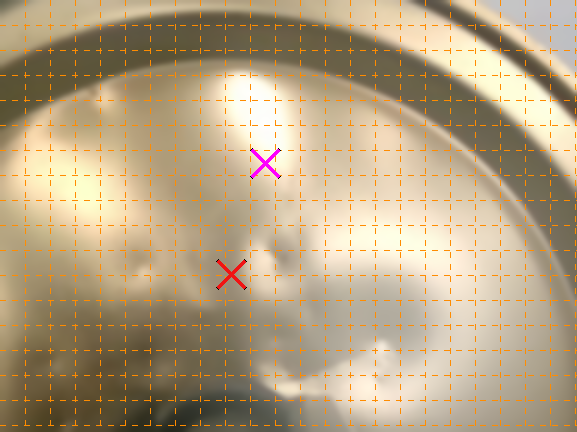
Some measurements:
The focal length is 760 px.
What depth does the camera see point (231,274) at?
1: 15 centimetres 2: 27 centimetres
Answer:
1: 15 centimetres
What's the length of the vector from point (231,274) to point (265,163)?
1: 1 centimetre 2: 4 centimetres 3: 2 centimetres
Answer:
3: 2 centimetres
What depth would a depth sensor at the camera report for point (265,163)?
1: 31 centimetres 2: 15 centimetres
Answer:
2: 15 centimetres
